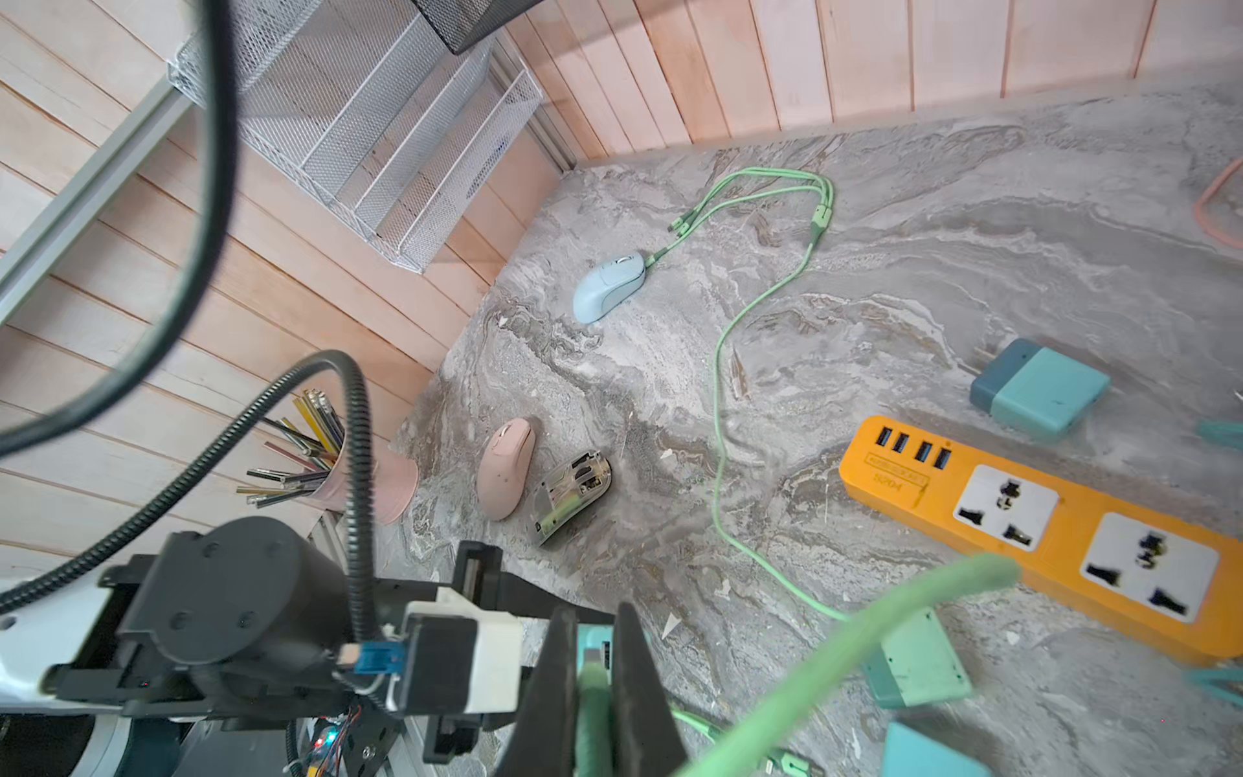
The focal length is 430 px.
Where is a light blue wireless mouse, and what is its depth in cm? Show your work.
Location: (608, 287)
Edge pixels: (573, 311), (643, 257)
Size in pixels = √((643 - 573)² + (311 - 257)²) = 88 px
Physical size ≈ 10.6 cm
Depth = focal length · physical size / size in pixels = 430 · 10.6 / 88 = 51.8 cm
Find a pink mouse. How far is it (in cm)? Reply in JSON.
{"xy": [505, 467], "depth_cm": 48.0}
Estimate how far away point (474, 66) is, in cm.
61.1
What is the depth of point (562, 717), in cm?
6.5
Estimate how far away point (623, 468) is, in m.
0.43
